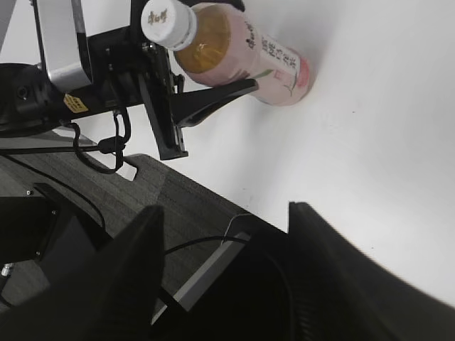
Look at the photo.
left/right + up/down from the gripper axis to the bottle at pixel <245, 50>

Right by 0.020 meters / up by 0.034 meters.

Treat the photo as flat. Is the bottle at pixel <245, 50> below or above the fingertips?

Above.

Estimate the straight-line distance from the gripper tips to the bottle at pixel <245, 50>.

0.200 meters.

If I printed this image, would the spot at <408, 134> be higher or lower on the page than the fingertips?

Higher.

